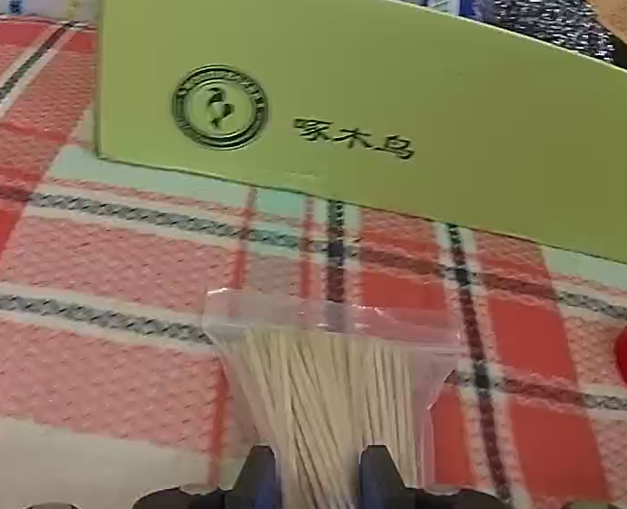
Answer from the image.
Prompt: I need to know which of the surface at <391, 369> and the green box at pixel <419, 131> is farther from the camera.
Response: The green box at pixel <419, 131> is further away.

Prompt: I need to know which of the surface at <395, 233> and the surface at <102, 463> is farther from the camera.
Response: The surface at <395, 233> is further away.

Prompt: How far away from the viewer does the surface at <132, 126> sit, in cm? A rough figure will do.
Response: About 24 centimetres from the camera.

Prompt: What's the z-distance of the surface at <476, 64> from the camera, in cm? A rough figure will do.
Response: I'd say 22 centimetres.

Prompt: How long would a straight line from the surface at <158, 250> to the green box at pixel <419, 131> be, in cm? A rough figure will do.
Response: Looks like 10 centimetres.

